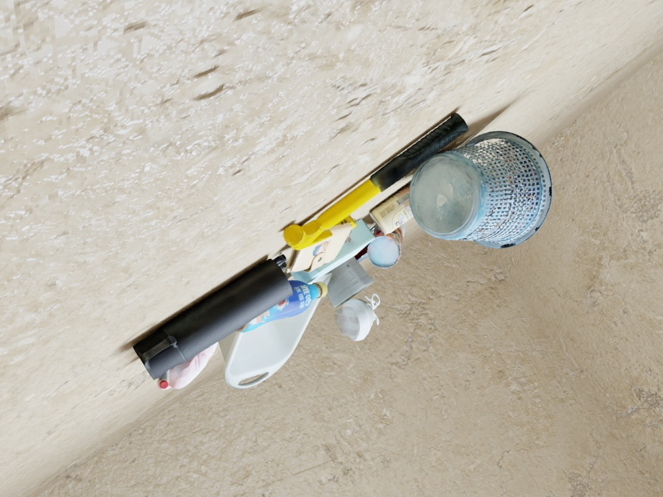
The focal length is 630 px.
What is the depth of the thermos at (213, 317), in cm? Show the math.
Opposite edges: (139, 358), (285, 265)
Actual size across the view: about 25.8 cm
Size in pixels = sqrt((285 - 139)^2 + (358 - 265)^2) = 173 px
Depth = focal length * actual size / size in pixels = 630 * 25.8 / 173 = 94.0 cm
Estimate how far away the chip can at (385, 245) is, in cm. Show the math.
Opposite edges: (400, 228), (373, 264)
Actual size across the view: about 9.9 cm
Size in pixels = sqrt((400 - 373)^2 + (264 - 228)^2) = 45 px
Depth = focal length * actual size / size in pixels = 630 * 9.9 / 45 = 138.6 cm
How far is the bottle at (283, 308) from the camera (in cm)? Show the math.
Opposite edges: (240, 331), (326, 284)
Actual size across the view: about 17.1 cm
Size in pixels = sqrt((326 - 240)^2 + (331 - 284)^2) = 98 px
Depth = focal length * actual size / size in pixels = 630 * 17.1 / 98 = 109.9 cm
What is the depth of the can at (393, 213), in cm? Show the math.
Opposite edges: (369, 216), (409, 188)
Actual size across the view: about 9.6 cm
Size in pixels = sqrt((409 - 369)^2 + (216 - 188)^2) = 49 px
Depth = focal length * actual size / size in pixels = 630 * 9.6 / 49 = 123.4 cm
